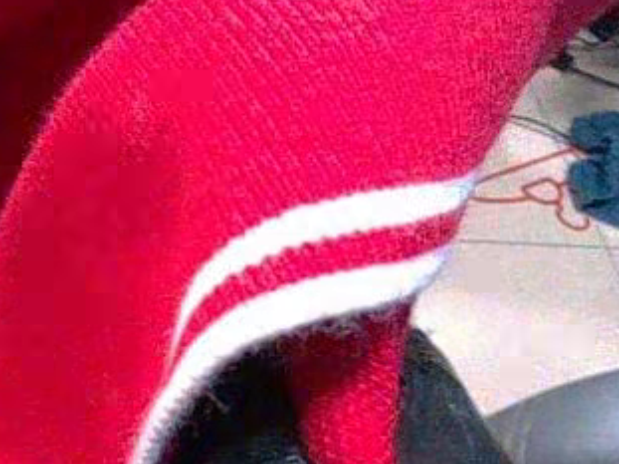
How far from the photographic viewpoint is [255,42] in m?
0.063

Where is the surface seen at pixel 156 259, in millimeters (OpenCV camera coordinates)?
(-14, 3, 70)

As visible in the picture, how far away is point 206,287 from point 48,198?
27mm

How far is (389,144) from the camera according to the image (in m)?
0.062

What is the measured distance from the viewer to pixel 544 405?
453 mm

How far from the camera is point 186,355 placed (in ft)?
0.204

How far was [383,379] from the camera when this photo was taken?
65mm

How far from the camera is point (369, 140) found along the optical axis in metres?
0.062

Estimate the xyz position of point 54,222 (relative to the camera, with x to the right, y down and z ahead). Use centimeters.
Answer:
(-2.6, -0.1, 8.2)

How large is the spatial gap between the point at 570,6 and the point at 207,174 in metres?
0.040

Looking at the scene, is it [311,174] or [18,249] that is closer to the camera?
[311,174]

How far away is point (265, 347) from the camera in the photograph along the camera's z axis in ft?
0.217

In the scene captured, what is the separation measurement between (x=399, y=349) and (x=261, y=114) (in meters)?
0.022

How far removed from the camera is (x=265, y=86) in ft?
0.205

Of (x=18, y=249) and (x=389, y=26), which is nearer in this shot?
(x=389, y=26)

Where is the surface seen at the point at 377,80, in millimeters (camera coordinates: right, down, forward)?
(5, -11, 63)

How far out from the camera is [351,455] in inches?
2.48

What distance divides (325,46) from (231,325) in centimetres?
2.2

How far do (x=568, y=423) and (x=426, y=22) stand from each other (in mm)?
405
